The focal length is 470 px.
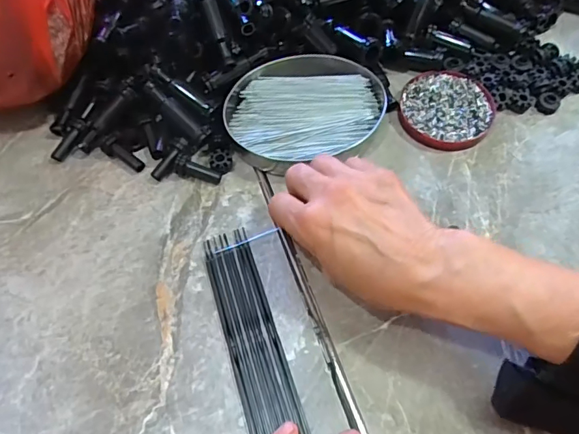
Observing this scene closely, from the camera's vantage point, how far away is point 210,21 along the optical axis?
1.277 feet

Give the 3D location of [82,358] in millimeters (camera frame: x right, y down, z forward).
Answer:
(-140, 96, 315)

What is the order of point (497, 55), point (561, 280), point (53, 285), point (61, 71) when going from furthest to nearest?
point (497, 55), point (61, 71), point (53, 285), point (561, 280)

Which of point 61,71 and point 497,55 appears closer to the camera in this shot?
point 61,71

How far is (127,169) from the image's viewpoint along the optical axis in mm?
388

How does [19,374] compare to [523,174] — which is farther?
[523,174]

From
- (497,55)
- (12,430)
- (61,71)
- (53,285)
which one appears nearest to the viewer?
(12,430)

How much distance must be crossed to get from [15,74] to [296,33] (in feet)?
0.741

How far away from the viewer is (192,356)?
317 mm

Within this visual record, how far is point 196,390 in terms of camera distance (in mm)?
306

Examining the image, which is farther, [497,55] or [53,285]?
[497,55]

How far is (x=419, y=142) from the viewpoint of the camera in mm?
403

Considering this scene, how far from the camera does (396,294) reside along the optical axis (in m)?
0.274

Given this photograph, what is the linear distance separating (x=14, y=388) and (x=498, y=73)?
0.461 meters

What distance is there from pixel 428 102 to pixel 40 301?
0.353 meters

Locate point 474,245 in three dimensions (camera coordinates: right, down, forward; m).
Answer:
(0.107, 0.016, 0.271)

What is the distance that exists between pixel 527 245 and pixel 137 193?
30.9cm

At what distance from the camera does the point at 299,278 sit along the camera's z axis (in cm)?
34.5

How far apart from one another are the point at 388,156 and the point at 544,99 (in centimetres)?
15.2

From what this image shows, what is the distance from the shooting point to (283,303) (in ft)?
1.100

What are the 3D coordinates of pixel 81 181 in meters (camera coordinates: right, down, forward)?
(-0.171, -0.029, 0.384)

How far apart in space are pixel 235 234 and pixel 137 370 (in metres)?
0.118

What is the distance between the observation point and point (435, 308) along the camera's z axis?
0.267 metres
